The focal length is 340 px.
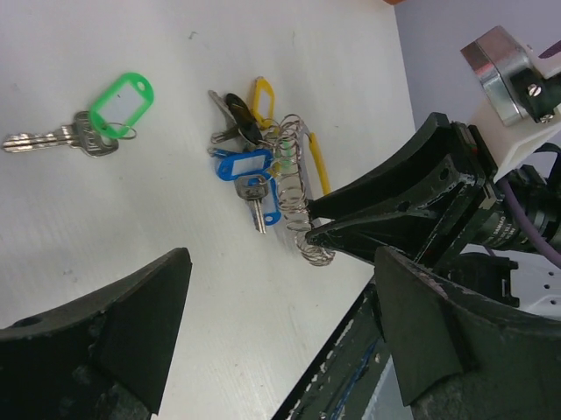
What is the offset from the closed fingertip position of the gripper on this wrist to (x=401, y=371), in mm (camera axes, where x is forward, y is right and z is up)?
(-35, 41, -36)

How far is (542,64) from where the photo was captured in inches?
6.26

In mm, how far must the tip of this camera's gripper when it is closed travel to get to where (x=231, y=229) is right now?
118

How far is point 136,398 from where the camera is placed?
95 mm

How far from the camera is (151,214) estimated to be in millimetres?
208

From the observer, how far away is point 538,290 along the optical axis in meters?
0.398

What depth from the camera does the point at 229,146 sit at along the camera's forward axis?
264 mm

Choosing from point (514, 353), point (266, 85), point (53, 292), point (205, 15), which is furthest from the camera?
point (266, 85)

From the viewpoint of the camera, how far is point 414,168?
243 millimetres

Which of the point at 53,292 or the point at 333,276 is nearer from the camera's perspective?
the point at 53,292

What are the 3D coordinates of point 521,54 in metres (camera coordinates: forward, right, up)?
(0.162, 0.113, 0.074)

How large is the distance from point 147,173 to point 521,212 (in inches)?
9.16

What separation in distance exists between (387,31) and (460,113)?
214mm

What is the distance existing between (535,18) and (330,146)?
449mm

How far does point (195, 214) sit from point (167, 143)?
0.166 feet

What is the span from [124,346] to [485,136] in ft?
0.733

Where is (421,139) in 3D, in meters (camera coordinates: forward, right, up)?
(0.236, 0.094, 0.048)

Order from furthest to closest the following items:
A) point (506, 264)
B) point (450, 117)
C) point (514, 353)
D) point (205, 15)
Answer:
point (450, 117), point (506, 264), point (205, 15), point (514, 353)

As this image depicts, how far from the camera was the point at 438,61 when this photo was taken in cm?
63.7

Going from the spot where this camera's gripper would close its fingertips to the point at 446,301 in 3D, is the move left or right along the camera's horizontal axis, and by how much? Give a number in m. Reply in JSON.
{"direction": "right", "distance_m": 0.043}

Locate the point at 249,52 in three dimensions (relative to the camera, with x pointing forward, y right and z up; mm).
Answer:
(289, -31, 133)

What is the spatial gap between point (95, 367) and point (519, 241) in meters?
0.250

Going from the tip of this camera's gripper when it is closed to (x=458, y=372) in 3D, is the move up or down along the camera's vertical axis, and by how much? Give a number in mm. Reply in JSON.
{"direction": "down", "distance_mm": 18}

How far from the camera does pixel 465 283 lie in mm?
425

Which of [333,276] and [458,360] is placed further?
[333,276]

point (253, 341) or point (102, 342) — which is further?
point (253, 341)

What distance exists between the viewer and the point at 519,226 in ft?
0.707
